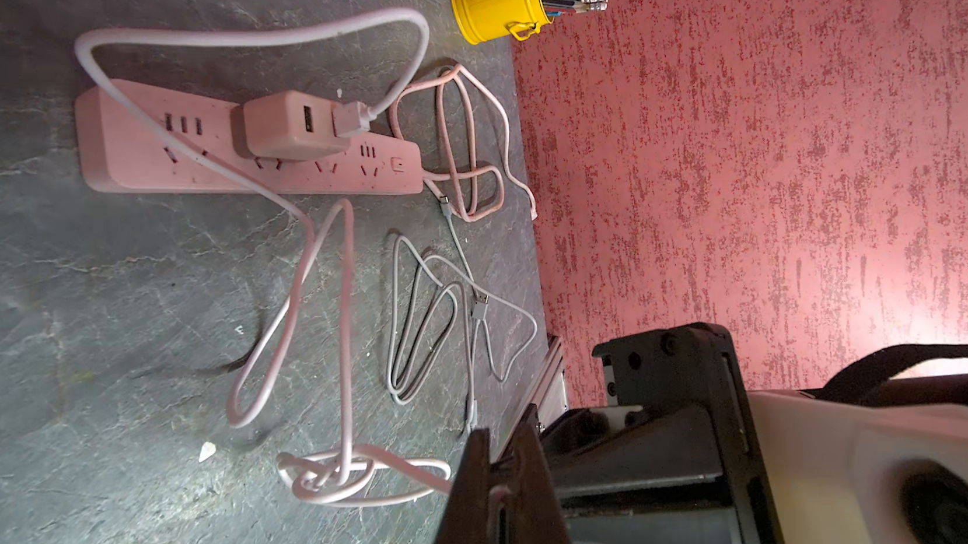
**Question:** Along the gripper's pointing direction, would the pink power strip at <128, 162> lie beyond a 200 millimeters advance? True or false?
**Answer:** false

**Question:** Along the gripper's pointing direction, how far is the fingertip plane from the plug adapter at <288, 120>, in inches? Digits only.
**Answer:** 5

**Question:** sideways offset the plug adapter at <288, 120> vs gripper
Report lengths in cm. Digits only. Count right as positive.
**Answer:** -10

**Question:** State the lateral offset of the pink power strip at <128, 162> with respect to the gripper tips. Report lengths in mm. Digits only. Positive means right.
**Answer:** -159

